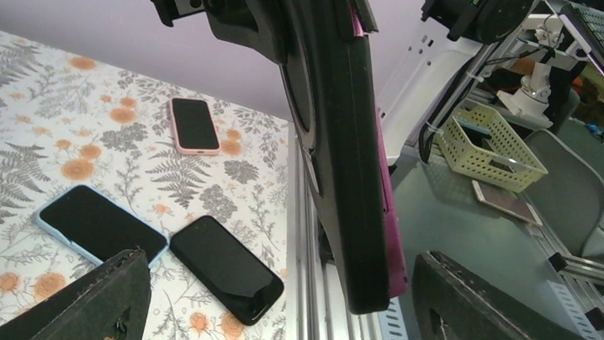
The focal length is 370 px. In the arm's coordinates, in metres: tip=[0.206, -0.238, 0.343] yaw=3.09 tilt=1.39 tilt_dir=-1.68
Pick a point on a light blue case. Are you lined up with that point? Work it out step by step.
Light blue case: at (42, 224)
Going straight down, the gripper lands: below the image
Error right in the image ~ -0.192 m
Error up in the image ~ 0.226 m
Image right, in the arm's axes = (cos(yaw), sin(yaw)) = (cos(3.09), sin(3.09)) = (-0.999, 0.052)
Image up, in the arm's axes = (-sin(yaw), cos(yaw)) = (-0.052, -0.999)
Move = error right * image right + error up * image up = -0.192 * (-0.999, 0.052) + 0.226 * (-0.052, -0.999) = (0.180, -0.236) m
Target = tip + move = (0.206, -0.238) + (0.180, -0.236) = (0.386, -0.474) m
Length of the move = sqrt(0.180**2 + (-0.236)**2) = 0.297 m
Lined up (within 0.02 m)? 0.297 >= 0.02, so no
